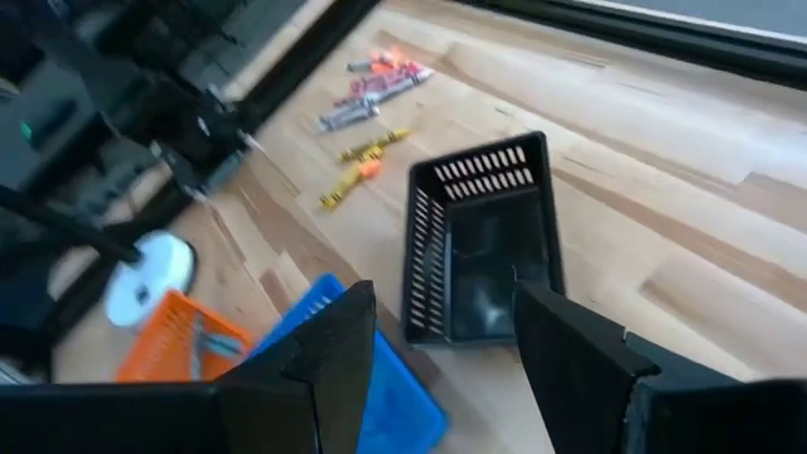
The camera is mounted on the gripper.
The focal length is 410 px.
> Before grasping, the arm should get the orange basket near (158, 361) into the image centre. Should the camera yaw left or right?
Left
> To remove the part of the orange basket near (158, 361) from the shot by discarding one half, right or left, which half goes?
Left
